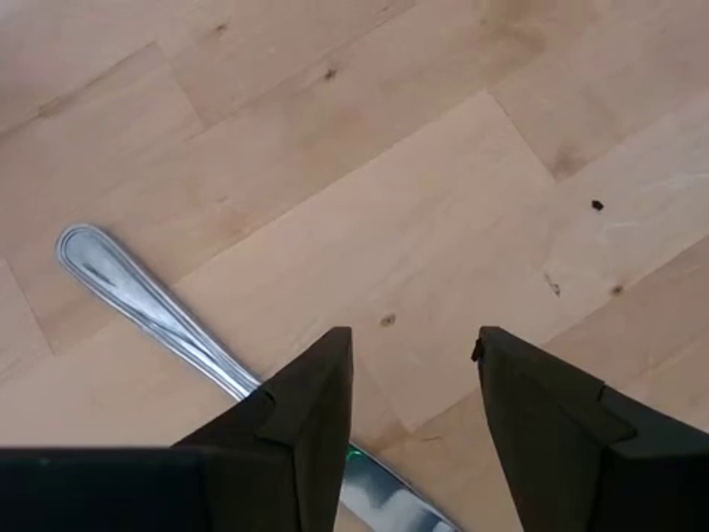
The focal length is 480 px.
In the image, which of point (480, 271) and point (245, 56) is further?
point (245, 56)

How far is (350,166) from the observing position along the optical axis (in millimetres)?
186

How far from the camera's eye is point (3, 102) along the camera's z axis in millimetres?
202

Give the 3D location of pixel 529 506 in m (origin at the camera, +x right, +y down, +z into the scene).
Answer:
(0.031, 0.043, 0.084)

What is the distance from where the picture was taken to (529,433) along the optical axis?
0.265 feet

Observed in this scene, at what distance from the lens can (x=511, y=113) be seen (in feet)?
0.61

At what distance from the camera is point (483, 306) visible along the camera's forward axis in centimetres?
17.4

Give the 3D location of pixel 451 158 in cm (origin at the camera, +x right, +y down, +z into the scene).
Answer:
(3.7, -4.1, 18.4)

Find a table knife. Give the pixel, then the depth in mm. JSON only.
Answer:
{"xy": [118, 281], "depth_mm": 183}

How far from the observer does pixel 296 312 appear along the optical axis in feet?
0.59

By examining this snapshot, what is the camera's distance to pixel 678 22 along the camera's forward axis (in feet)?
0.61

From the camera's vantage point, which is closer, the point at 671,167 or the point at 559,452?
the point at 559,452

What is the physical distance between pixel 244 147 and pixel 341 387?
132 mm

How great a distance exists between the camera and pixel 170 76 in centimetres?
19.9

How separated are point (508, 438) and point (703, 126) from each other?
162 mm

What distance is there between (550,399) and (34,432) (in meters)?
0.19

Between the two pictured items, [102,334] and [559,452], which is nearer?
[559,452]
